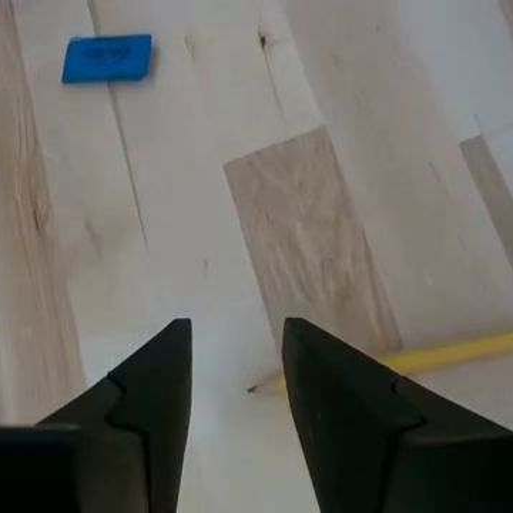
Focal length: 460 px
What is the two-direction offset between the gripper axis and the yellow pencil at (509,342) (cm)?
9.8 to the right and 2.6 down
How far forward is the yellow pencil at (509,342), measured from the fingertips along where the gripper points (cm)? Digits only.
4.4
